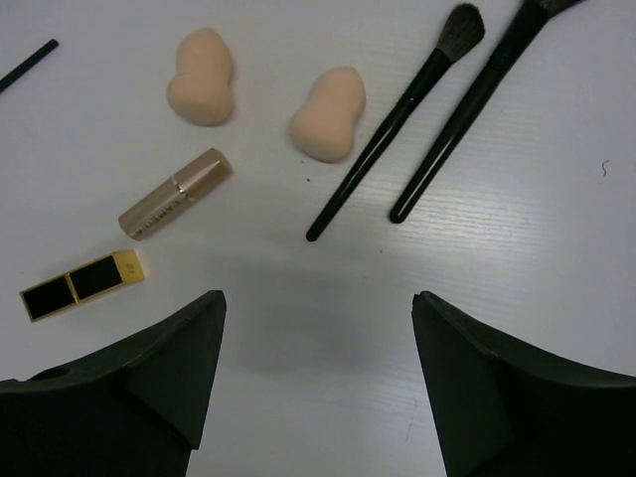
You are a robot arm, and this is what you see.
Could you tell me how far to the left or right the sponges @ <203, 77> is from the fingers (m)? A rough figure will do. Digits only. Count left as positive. +0.07
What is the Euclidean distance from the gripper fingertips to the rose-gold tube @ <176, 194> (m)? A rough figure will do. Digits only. 0.14
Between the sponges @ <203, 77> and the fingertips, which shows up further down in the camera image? the fingertips
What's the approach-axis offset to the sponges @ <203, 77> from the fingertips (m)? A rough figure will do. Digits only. 0.15
